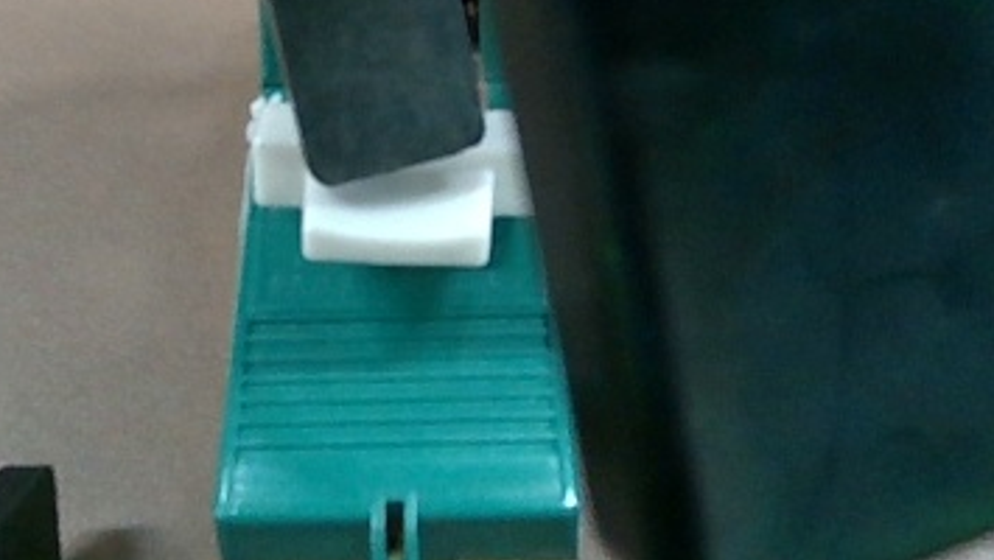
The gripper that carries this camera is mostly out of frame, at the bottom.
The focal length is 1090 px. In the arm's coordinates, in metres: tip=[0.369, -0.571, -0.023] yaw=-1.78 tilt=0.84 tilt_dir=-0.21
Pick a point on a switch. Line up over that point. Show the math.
Switch: at (396, 424)
Where the gripper would land: (374, 537)
Offset right in the picture ~ 0.005 m
Offset up in the picture ~ -0.003 m
Picture right, in the arm's axes = (cos(yaw), sin(yaw)) = (cos(-1.78), sin(-1.78)) = (-0.208, -0.978)
Picture up, in the arm's axes = (-sin(yaw), cos(yaw)) = (0.978, -0.208)
Move = offset right * picture right + offset up * picture up = 0.005 * (-0.208, -0.978) + (-0.003) * (0.978, -0.208) = (-0.004, -0.004) m
Goal = tip + move = (0.369, -0.571) + (-0.004, -0.004) = (0.365, -0.575) m
Distance to move = sqrt((-0.004)**2 + (-0.004)**2) = 0.006 m
Lined up before moving (within 0.02 m)? 0.006 < 0.02, so yes
